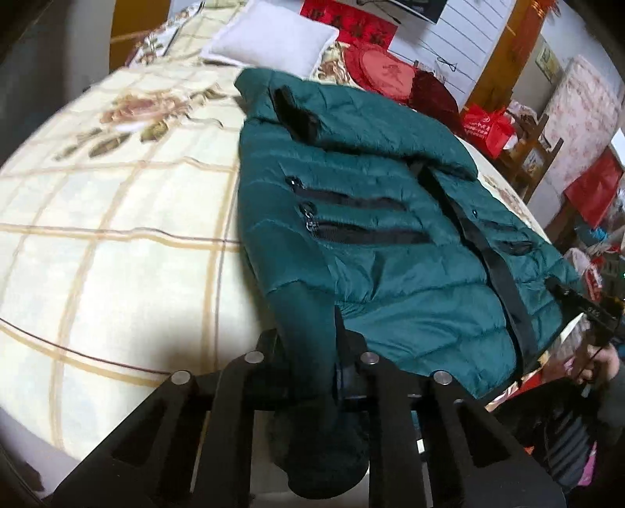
Operator: Tell me by how much the spot at pixel 441,198 is farther from the camera than the spot at pixel 170,332. Measure in cm.
Robot: 12.0
Operator: Tell me the distance from the camera to the spot at pixel 283,244. Measure in cm.
Robot: 13.0
Operator: I want to know how far the spot at pixel 389,411 is from the camera. Measure in cm.
Robot: 5.3
Operator: How much distance separates the camera from the spot at pixel 481,199 (cm)?
Robot: 30.7
Operator: The spot at pixel 221,99 — depth (cm)?
Robot: 33.9
Operator: What's the range from the camera to the spot at pixel 259,256 (cm)?
Robot: 12.9
Operator: From the spot at pixel 221,99, how far is the spot at pixel 389,411 (cm)?
Robot: 46.4
Operator: Measure the spot at pixel 441,198 to the spot at pixel 283,244, straight line. Measure in cm.
Robot: 20.6
